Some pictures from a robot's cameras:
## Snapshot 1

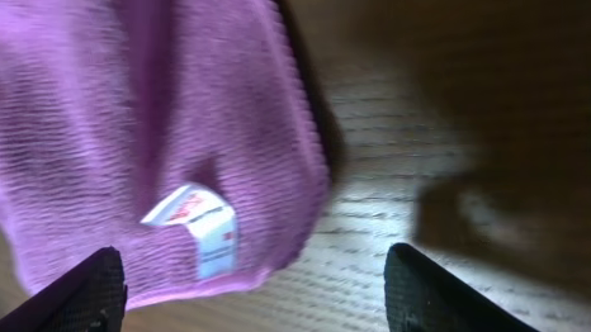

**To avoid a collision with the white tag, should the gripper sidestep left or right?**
Right

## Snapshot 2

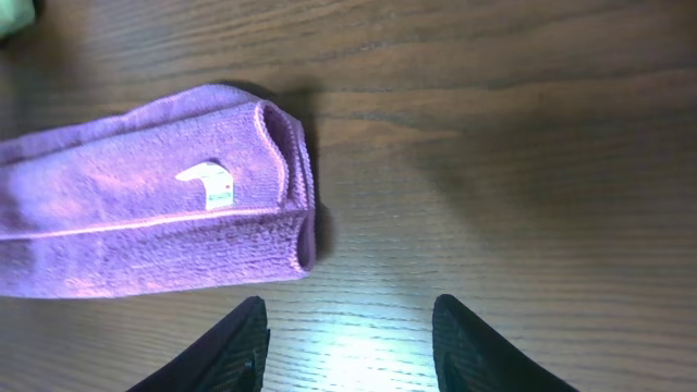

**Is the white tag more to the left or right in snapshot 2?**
Left

